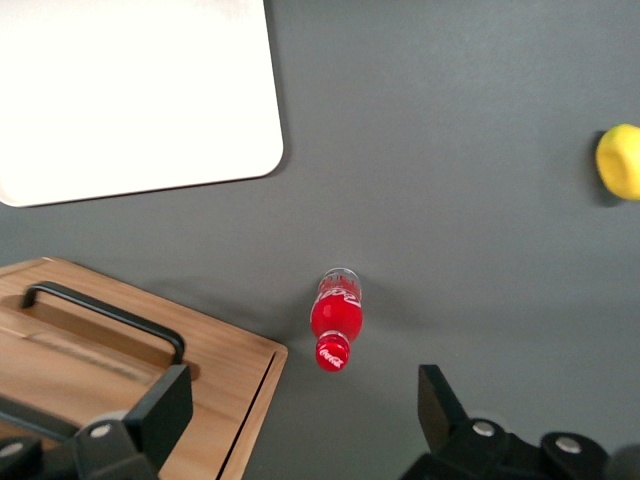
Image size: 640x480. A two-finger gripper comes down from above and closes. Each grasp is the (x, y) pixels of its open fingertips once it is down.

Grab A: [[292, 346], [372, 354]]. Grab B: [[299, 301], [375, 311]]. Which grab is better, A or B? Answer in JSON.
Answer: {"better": "A", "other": "misses"}

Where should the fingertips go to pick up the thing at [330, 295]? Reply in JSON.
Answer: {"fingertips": [[295, 334], [370, 343]]}

